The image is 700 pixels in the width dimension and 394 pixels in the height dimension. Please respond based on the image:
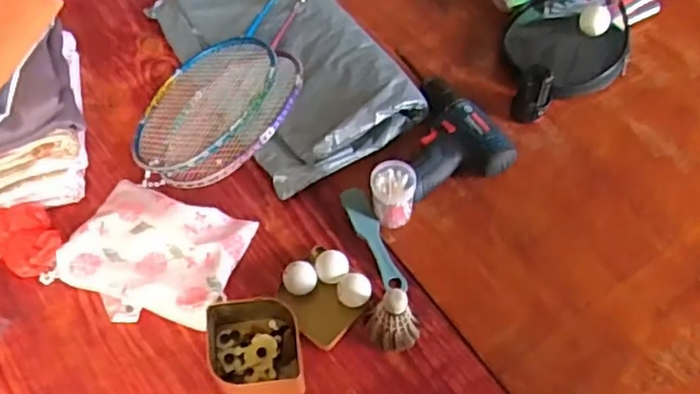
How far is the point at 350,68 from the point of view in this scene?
0.91 metres

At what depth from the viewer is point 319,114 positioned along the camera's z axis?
0.91m

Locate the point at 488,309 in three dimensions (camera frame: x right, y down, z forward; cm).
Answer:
(16.1, 13.1, 75.4)

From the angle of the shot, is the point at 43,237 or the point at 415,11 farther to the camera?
the point at 415,11

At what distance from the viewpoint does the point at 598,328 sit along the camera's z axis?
2.423 ft

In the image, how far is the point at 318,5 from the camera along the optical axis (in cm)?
97.3

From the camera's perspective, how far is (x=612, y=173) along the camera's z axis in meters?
0.84

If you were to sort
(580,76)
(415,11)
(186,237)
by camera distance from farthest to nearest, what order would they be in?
(415,11) → (580,76) → (186,237)

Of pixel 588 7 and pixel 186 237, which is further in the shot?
pixel 588 7

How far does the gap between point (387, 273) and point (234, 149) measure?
0.792 feet

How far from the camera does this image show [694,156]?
2.826 ft

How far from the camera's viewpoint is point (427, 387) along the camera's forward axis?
2.333 feet

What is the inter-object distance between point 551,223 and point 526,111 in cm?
15.8

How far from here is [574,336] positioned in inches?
29.11

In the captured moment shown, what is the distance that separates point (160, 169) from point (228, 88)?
15.4cm

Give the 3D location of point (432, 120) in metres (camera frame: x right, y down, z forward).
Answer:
(0.109, -0.100, 0.872)

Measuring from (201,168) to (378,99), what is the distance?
0.24 metres

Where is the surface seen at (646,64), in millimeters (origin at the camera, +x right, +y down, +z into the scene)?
(415, -185, 931)

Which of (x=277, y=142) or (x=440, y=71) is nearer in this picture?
(x=277, y=142)

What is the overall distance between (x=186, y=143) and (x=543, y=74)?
465 mm

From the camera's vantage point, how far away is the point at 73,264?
0.77 metres

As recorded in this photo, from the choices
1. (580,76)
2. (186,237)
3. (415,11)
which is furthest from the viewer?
(415,11)

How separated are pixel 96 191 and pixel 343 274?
35.5 cm
